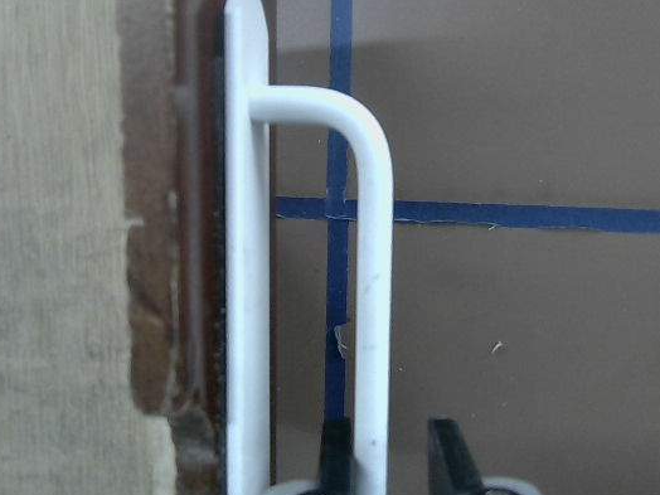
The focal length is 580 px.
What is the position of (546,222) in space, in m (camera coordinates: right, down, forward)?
(0.093, -0.011, 0.248)

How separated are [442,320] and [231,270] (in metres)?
0.15

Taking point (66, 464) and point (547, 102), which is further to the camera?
point (547, 102)

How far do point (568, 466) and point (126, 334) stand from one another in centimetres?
20.4

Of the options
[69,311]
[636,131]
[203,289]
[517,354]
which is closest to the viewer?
[203,289]

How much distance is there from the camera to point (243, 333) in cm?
14.3

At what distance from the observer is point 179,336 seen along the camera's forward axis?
14.1 centimetres

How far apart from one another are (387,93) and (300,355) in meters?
0.13

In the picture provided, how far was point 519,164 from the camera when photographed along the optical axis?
0.812ft

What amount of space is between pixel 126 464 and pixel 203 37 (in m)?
0.12

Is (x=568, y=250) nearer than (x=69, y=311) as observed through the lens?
No

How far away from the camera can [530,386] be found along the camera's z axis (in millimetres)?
257

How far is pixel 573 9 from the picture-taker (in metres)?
0.23

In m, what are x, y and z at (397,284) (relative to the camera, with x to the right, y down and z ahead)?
(0.031, 0.017, 0.268)

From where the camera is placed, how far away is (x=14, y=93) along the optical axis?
159 mm

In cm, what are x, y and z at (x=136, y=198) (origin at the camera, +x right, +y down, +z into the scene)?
(-4.6, -1.2, 14.1)

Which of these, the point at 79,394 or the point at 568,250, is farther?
the point at 568,250

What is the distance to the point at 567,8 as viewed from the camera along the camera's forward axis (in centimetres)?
23.6

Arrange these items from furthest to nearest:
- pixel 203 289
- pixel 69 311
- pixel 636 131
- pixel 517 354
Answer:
pixel 517 354 → pixel 636 131 → pixel 69 311 → pixel 203 289

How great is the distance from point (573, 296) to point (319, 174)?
12.6 cm

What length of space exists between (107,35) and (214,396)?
89 millimetres

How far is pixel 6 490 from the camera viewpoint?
19.1cm

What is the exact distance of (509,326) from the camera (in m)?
0.26
